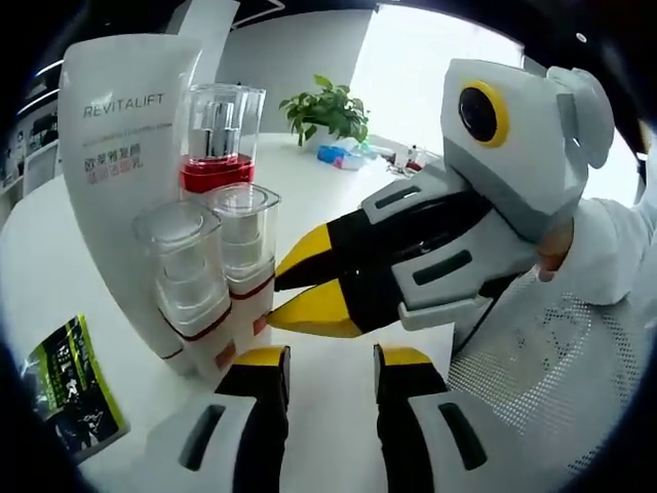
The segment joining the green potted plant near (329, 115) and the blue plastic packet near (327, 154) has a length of 195 mm.
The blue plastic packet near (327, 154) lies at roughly 729 mm from the camera.
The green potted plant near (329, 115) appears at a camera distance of 756 mm.
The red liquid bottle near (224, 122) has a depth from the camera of 74 mm.
